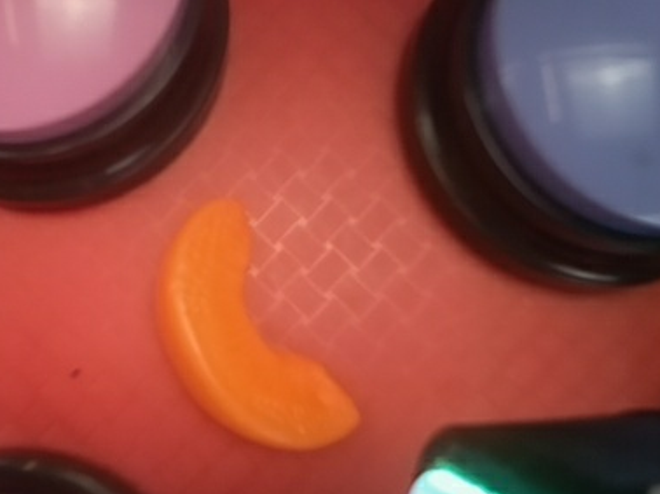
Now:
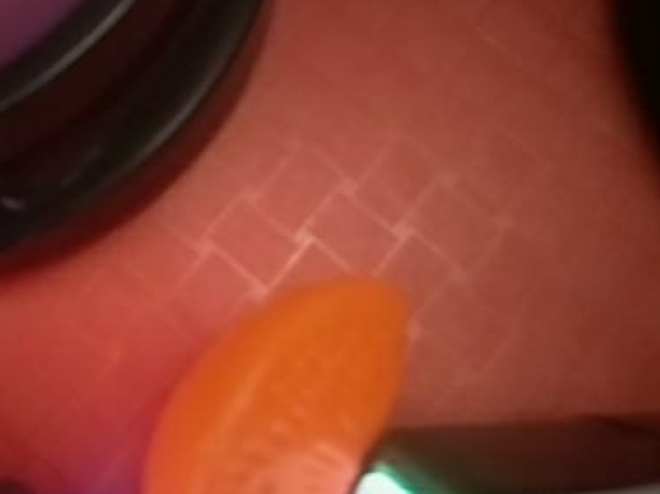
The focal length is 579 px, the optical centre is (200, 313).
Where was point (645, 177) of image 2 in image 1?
[399, 180]
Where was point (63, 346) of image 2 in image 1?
[106, 244]
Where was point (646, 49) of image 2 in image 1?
[406, 116]
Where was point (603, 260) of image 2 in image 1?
[372, 220]
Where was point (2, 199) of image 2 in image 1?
[88, 170]
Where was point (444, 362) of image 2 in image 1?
[290, 263]
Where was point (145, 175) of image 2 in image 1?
[153, 163]
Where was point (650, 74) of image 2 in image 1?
[408, 128]
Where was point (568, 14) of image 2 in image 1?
[371, 95]
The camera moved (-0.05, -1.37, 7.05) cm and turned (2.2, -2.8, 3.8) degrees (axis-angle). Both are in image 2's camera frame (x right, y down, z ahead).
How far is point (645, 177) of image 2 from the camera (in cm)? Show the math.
Match in image 1: (399, 180)
Lens distortion: too large to triangulate
Depth by eye ≈ 6.3 cm
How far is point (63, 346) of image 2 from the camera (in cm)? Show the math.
Match in image 1: (106, 244)
Lens distortion: small
With the camera's turn undone = (106, 244) rotated by (-2.2, 2.8, -3.8) degrees = (132, 272)
Shift in y = 272 - 346 = -74 px
Pixels from centre = 272 - 313 = -41 px
Depth = (focal length · move down - pixels from centre · move ahead) / shift = (579 · (-1.37) - (-41) · 7.05) / (-74) = (-793.23 - (-289.05)) / (-74) = -504.18 / (-74) = 6.8 cm
